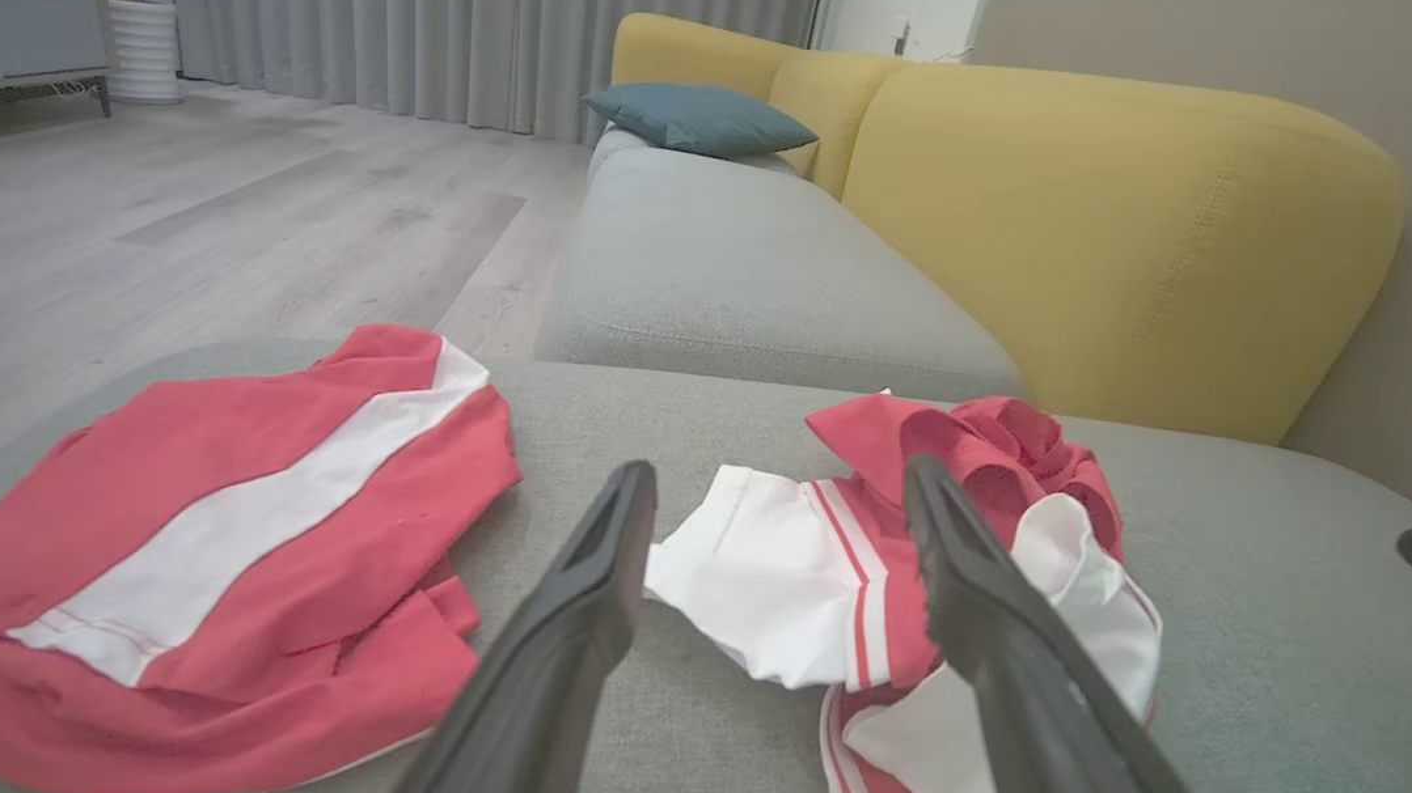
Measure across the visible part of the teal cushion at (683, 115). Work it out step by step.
True size: about 65.9 cm
Endpoints: (583, 97), (816, 140)
Apparent size = sqrt((816 - 583)^2 + (140 - 97)^2) = 237 px
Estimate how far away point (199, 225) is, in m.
1.443
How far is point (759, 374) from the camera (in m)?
0.658
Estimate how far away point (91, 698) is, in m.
0.166
